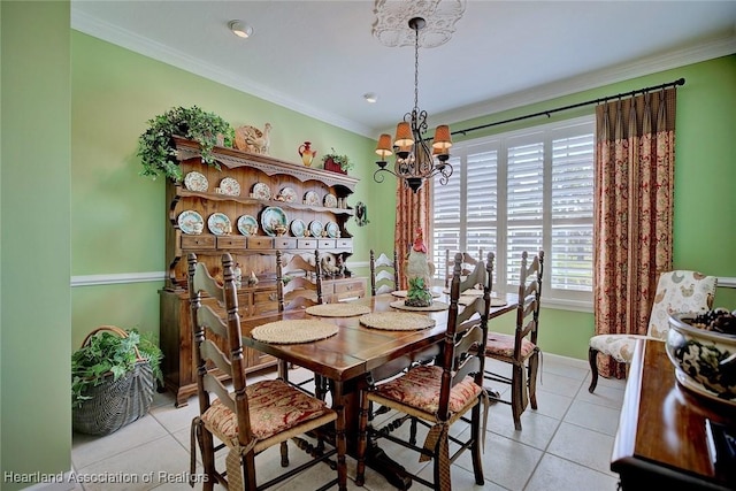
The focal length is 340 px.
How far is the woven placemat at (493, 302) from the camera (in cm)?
258.3
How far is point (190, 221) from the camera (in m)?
2.908
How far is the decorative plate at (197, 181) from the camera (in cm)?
295.8
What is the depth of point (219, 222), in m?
3.121
